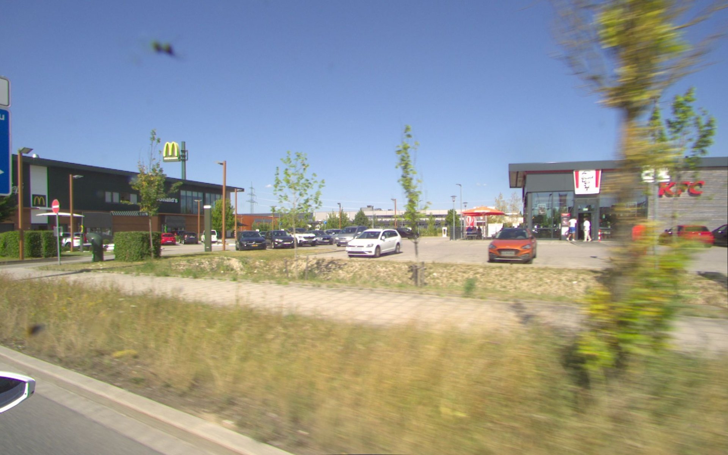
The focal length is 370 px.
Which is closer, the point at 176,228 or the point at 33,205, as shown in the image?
the point at 33,205

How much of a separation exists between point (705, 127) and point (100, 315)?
43.7 ft

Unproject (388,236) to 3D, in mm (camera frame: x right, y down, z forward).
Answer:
(1343, 98, 21271)

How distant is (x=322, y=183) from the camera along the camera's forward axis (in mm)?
14969

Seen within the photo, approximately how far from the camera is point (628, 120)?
2.60 metres

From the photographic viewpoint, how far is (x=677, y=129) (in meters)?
9.54

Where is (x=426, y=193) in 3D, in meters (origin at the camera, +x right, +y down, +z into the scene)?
(2.01, -1.26, 12.11)

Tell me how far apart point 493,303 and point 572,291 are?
7.32 meters

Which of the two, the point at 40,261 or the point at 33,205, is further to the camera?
the point at 33,205

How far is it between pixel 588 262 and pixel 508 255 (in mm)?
4021

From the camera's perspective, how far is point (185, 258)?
1869cm

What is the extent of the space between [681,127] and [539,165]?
78.2ft

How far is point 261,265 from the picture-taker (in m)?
19.0

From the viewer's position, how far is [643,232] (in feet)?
9.05

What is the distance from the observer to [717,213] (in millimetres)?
27777

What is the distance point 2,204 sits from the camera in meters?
26.8

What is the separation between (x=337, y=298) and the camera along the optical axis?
792 centimetres

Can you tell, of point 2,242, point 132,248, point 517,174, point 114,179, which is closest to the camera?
point 132,248

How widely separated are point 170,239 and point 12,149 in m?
35.5

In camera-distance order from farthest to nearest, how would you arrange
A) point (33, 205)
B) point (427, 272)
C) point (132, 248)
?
point (33, 205)
point (132, 248)
point (427, 272)

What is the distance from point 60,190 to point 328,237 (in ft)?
113

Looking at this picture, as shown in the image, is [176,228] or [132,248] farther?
[176,228]

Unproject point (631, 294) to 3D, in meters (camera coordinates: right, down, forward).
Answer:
(1.79, 0.39, 2.49)
